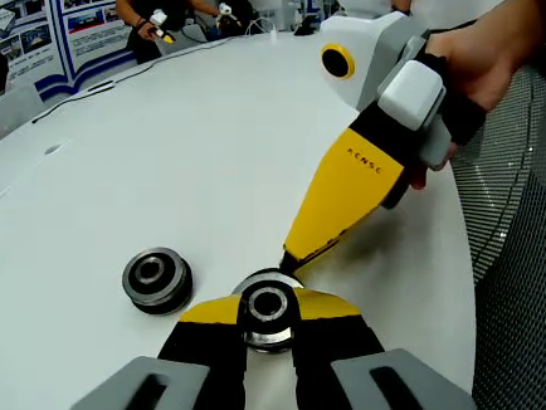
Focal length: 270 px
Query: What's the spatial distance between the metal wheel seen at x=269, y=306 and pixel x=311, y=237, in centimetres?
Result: 4.6 cm
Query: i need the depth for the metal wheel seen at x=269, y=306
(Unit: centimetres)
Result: 13.3 cm
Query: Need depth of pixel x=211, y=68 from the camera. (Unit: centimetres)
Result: 66.7 cm
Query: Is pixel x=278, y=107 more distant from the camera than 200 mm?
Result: yep
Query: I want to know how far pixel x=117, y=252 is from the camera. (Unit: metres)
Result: 0.182 m
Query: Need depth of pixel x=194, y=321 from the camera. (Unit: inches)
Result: 3.4 in
